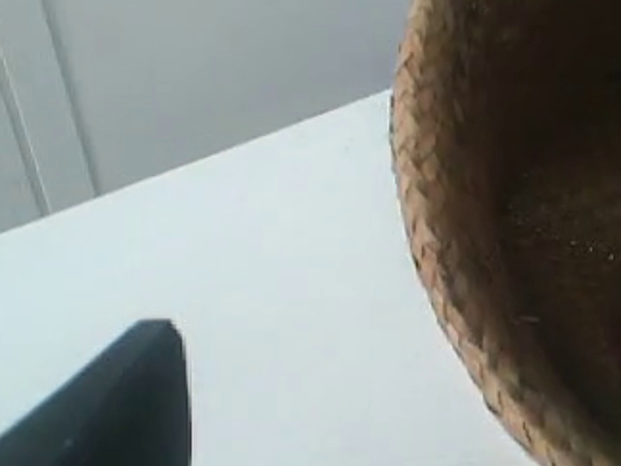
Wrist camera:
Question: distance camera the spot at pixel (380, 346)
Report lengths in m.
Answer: 0.567

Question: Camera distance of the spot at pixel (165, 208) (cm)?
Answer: 70.8

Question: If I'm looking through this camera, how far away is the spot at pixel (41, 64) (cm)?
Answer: 101.3

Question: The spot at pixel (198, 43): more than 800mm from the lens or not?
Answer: yes

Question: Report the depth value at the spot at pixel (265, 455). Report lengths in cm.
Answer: 51.3

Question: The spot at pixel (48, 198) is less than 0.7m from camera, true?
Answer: no

